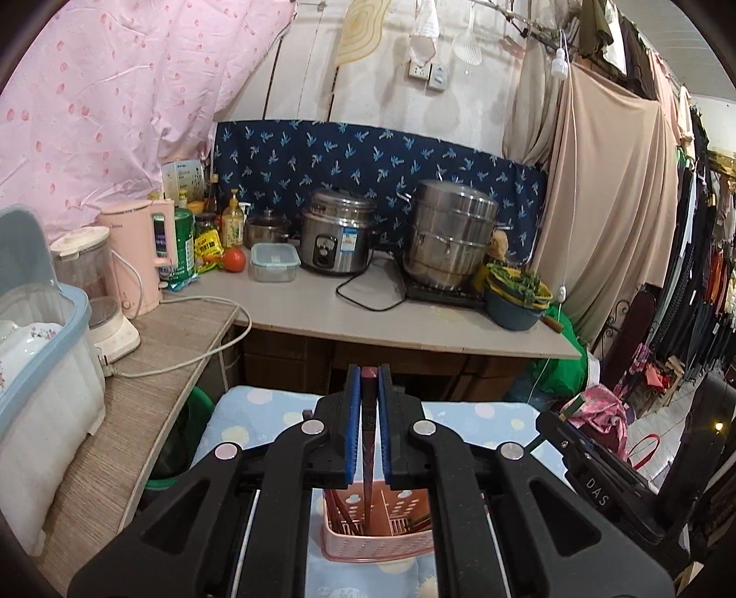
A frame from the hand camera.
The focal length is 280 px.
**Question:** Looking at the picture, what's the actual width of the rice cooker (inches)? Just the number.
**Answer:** 9.0

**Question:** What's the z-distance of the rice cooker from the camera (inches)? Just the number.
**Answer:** 33.8

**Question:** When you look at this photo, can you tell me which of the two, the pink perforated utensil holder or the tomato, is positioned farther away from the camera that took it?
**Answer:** tomato

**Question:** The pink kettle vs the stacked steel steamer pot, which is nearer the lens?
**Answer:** pink kettle

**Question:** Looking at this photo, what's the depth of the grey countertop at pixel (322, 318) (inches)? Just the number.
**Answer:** 27.6

